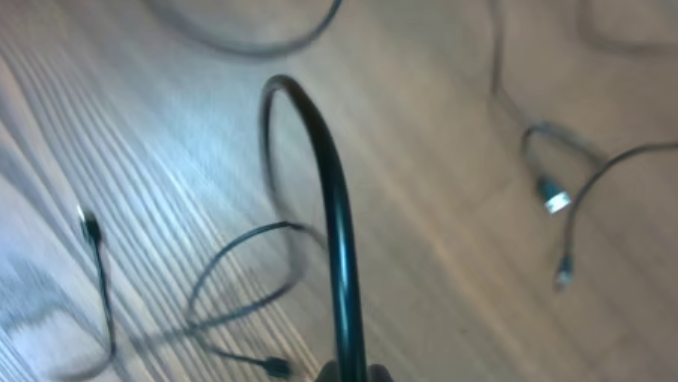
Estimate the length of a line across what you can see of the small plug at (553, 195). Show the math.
Real span ~ 3.4 cm
Opposite edges: (540, 176), (562, 208)
Span in pixels = sqrt((562 - 540)**2 + (208 - 176)**2) = 39 px
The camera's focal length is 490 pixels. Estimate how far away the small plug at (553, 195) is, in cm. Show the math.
Distance = focal length * real span / span in pixels = 490 * 3.4 / 39 = 42.7 cm
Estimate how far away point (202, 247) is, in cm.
35.5
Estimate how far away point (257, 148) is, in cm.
38.1
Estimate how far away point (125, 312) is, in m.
0.335
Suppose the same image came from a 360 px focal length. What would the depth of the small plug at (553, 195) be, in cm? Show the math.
Distance = focal length * real span / span in pixels = 360 * 3.4 / 39 = 31.4 cm
